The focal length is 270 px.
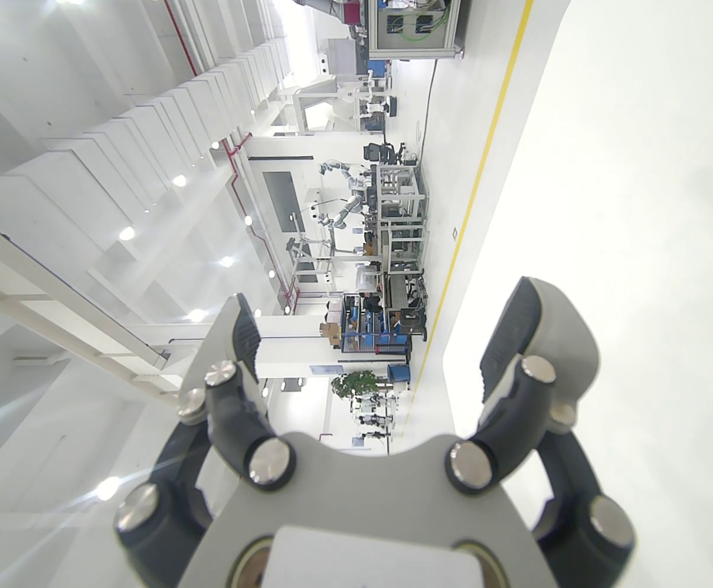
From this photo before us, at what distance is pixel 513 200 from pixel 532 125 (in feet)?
0.397

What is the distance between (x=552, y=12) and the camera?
1.177 metres

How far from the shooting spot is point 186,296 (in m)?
4.142

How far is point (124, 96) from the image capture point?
10.205 ft

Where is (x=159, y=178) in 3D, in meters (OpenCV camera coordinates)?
(-2.061, -1.235, 2.833)

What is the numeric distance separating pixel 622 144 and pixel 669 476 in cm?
32.3

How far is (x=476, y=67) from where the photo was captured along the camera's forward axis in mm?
1959

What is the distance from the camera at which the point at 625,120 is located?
0.246 m

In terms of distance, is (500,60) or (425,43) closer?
(500,60)

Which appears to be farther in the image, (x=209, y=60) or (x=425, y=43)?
(x=209, y=60)

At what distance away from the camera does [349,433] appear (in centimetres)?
663.1

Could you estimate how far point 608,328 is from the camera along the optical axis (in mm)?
281

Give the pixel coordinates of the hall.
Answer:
[373, 220]

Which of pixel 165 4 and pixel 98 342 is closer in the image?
pixel 98 342

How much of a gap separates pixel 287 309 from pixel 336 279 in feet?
4.731

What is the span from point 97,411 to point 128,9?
15.249ft

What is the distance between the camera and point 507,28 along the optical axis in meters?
1.523

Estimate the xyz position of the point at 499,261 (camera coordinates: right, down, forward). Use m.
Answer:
(0.301, -0.070, 0.529)
